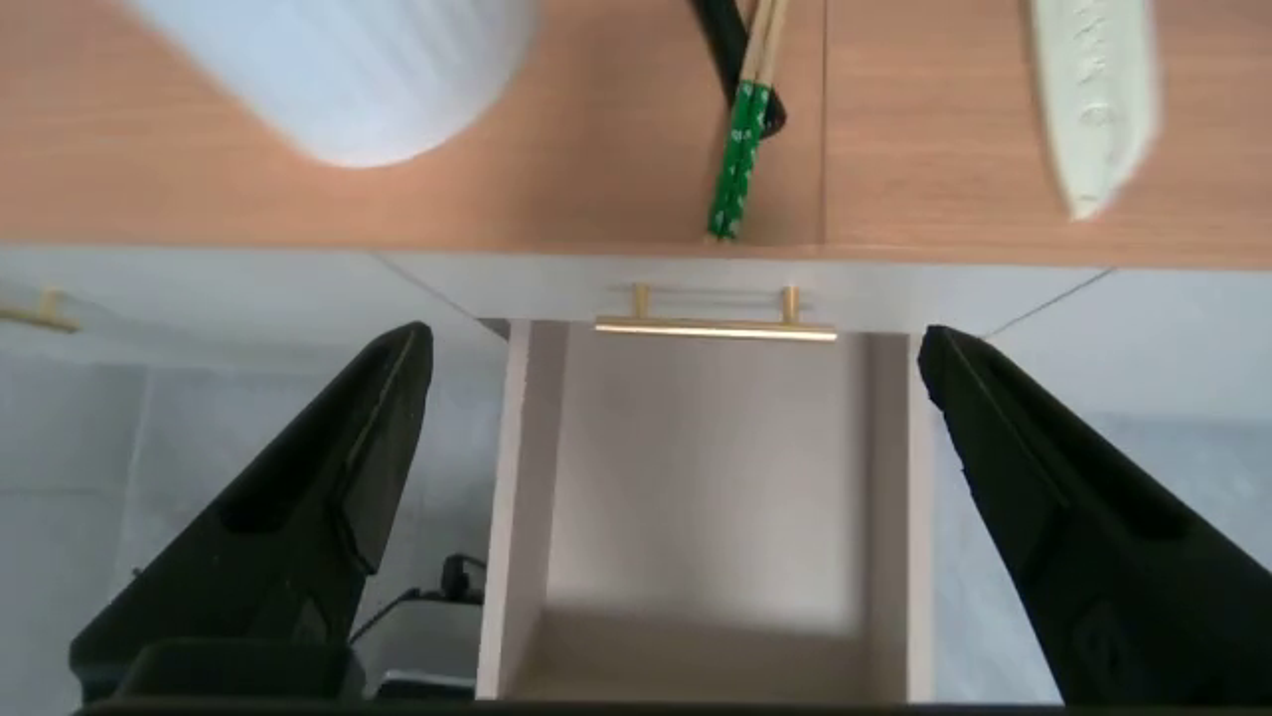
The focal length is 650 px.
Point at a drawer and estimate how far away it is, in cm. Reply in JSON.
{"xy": [712, 526], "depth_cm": 66.1}
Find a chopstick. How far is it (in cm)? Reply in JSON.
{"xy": [736, 148], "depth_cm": 27.9}
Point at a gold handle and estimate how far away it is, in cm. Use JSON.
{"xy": [42, 317], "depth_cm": 57.2}
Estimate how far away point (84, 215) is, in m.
0.338
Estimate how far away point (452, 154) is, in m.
0.314
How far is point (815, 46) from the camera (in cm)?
30.2
